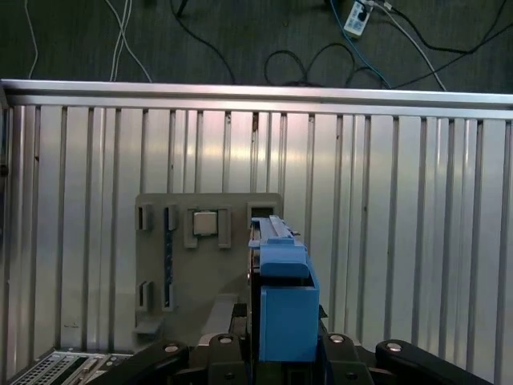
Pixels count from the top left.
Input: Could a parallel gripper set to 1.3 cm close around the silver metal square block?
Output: no
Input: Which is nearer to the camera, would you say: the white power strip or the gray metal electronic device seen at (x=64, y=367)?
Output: the gray metal electronic device
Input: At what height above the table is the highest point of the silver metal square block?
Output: 2.1 cm
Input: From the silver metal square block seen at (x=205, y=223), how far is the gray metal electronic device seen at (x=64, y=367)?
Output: 26.0 cm
